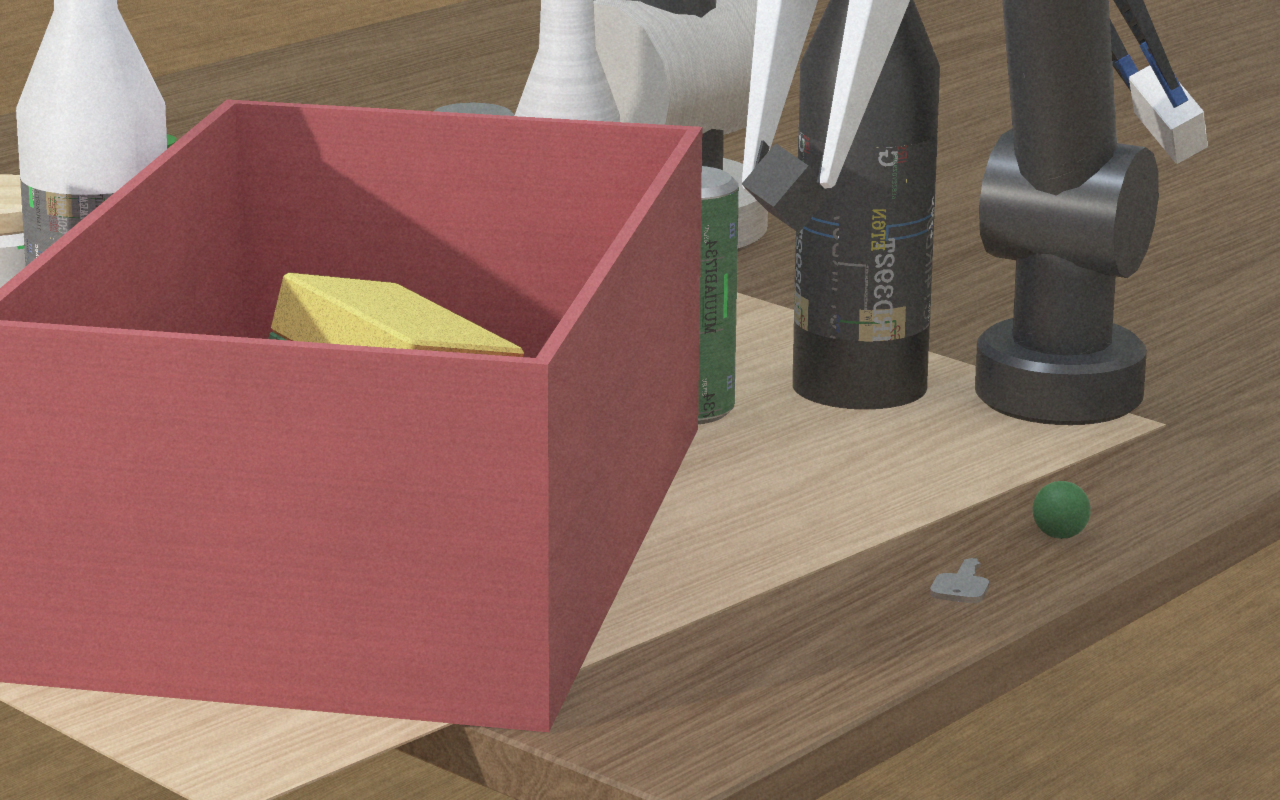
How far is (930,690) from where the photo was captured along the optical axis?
1469mm

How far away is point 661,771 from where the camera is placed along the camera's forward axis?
1.38m

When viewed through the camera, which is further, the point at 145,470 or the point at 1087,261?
the point at 1087,261

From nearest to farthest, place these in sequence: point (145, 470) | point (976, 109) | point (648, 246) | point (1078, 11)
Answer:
point (145, 470)
point (648, 246)
point (1078, 11)
point (976, 109)

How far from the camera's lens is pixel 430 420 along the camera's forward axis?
54.09 inches

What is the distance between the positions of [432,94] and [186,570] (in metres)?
1.05

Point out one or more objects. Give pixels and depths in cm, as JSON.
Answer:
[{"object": "ball", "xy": [1061, 509], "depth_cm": 161.0}]

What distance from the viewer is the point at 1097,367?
1764mm

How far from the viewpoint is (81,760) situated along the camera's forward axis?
11.100 feet

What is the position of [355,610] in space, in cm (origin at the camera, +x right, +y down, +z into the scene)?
(-12.4, 9.1, 141.1)

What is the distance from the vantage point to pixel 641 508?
1.60 m

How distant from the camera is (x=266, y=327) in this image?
5.855 ft

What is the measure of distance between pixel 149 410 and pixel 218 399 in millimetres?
32

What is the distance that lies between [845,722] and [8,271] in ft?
1.91

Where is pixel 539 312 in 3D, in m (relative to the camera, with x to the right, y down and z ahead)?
(-0.054, -0.047, 1.751)

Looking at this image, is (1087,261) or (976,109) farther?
(976,109)

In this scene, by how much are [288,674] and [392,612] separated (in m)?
0.06

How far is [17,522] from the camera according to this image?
4.686 ft
